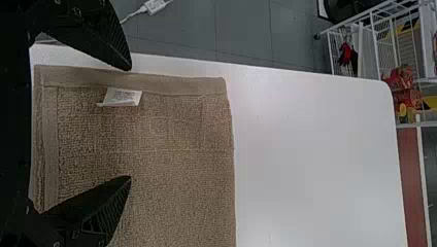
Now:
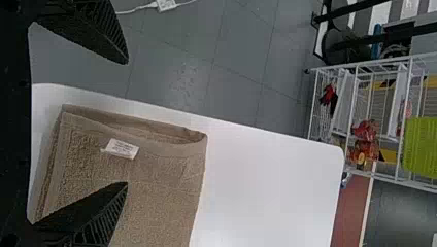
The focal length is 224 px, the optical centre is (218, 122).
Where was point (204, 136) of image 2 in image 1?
[220, 78]
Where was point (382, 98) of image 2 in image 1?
[409, 39]
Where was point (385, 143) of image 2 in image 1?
[427, 89]
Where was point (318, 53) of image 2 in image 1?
[324, 14]
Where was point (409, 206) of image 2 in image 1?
out of view
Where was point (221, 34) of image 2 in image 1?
[217, 21]
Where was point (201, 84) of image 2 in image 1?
hidden
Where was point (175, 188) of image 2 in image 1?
[201, 151]
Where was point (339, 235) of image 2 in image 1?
hidden
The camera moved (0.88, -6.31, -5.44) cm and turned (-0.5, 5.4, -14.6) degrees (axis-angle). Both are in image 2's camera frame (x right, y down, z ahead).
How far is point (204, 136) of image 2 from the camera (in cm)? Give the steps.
In image 1: (220, 78)
Lens distortion: small
Corrected for the turn = (220, 78) rotated by (0.5, -5.4, 14.6) degrees = (210, 75)
Disparity in y = 75 - 136 = -61 px
Pixels from centre = 75 - 122 = -47 px
Depth = (focal length * move down - pixels from centre * move ahead) / disparity = (224 * (-6.31) - (-47) * (-5.44)) / (-61) = (-1413.44 - 255.68) / (-61) = -1669.12 / (-61) = 27.4 cm
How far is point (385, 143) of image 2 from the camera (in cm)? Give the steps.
In image 1: (427, 89)
Lens distortion: small
Corrected for the turn = (427, 89) rotated by (0.5, -5.4, 14.6) degrees = (392, 137)
Disparity in x = 392 - 385 = 7 px, too small to triangulate
Estimated depth: about 181.7 cm
